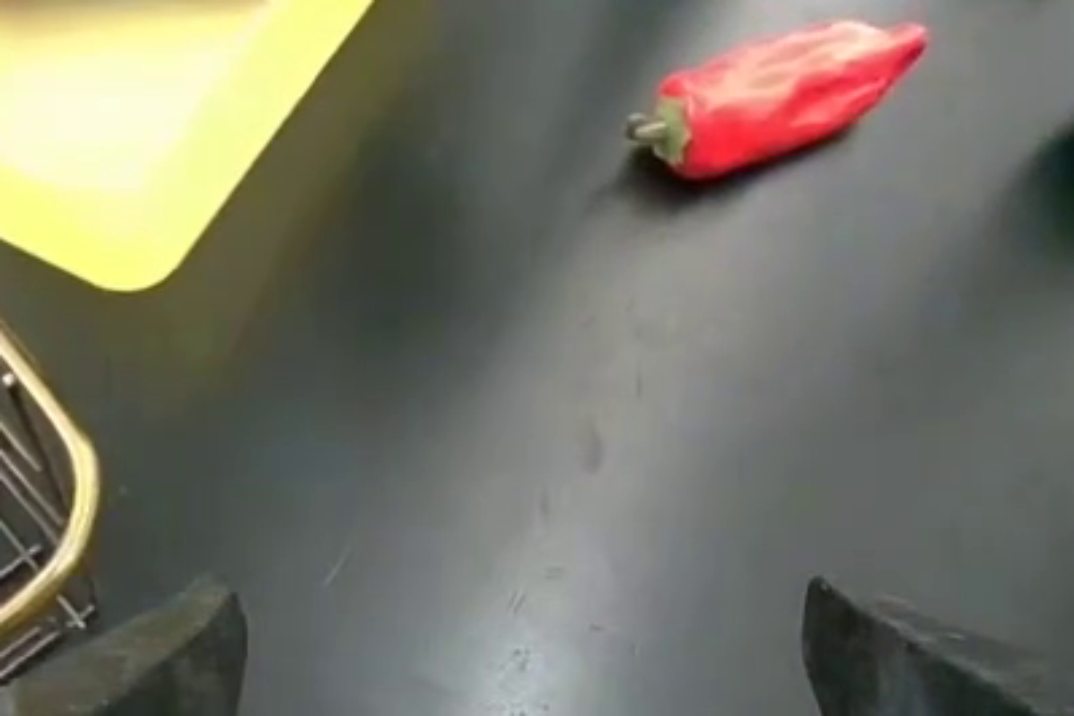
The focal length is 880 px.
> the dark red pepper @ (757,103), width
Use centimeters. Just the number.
4.2
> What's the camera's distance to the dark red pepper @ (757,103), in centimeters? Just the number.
32.5
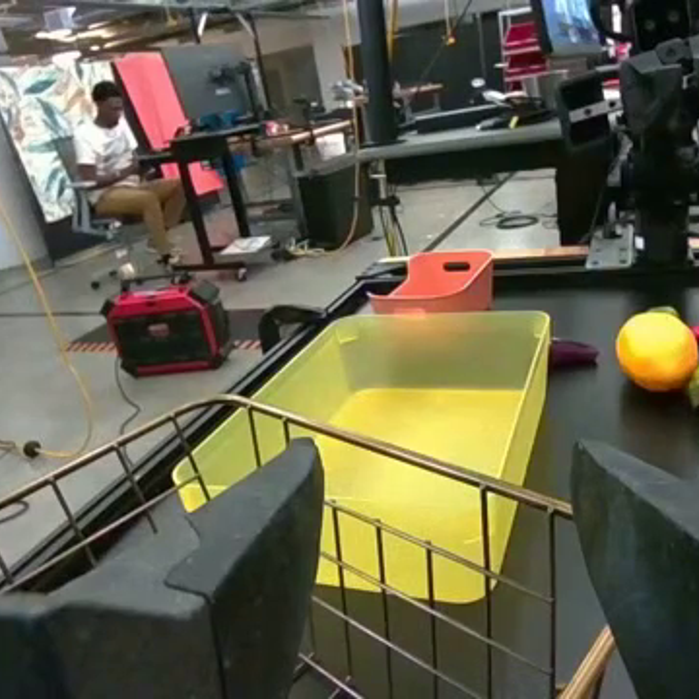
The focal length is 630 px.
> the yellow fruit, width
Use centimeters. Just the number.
6.1
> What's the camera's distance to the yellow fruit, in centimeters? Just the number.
46.1
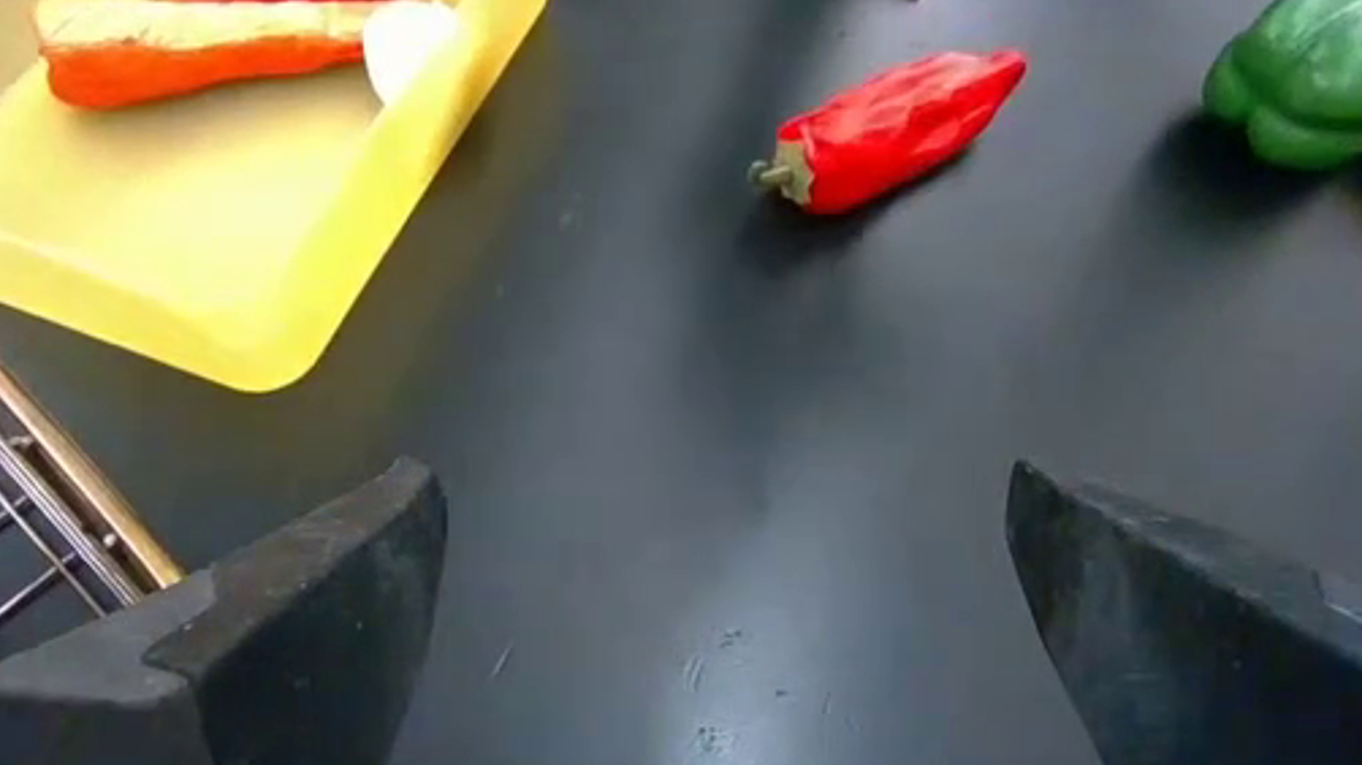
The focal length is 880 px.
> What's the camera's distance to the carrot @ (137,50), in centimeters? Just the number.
32.1
